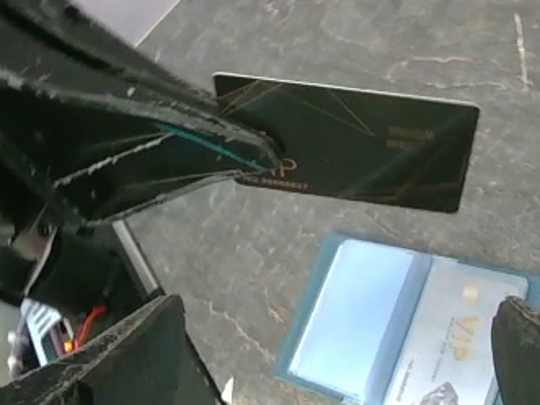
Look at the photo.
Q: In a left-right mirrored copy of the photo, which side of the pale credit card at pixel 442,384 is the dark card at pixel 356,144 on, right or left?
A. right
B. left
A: A.
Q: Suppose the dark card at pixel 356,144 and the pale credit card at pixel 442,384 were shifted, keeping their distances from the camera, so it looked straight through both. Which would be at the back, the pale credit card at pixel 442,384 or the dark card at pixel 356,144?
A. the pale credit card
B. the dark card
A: A.
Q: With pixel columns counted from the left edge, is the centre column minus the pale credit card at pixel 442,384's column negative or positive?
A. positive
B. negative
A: B.
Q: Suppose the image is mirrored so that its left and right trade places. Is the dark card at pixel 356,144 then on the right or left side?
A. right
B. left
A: B.
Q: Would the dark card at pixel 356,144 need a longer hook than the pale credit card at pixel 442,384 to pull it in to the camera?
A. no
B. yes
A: A.
